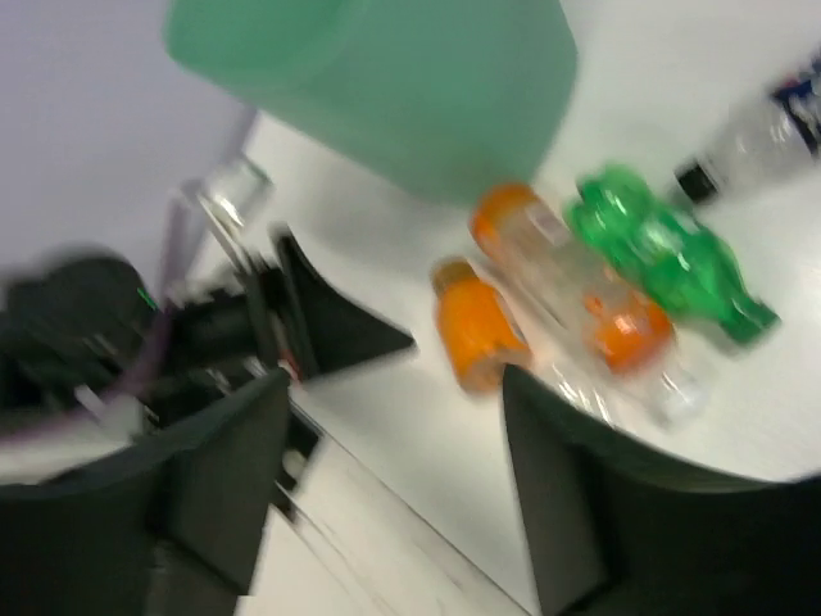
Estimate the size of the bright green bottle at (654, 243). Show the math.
Physical size ≈ 15.4 cm
Edges: (580, 182), (761, 331)
Size in pixels = √((761 − 580)² + (331 − 182)²) = 234 px
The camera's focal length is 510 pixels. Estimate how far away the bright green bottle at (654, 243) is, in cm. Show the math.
Depth = focal length × physical size / size in pixels = 510 × 15.4 / 234 = 33.6 cm
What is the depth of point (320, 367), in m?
0.315
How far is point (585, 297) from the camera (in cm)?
34.5
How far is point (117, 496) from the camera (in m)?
0.064
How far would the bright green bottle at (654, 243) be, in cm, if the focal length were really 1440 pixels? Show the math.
Depth = focal length × physical size / size in pixels = 1440 × 15.4 / 234 = 94.8 cm
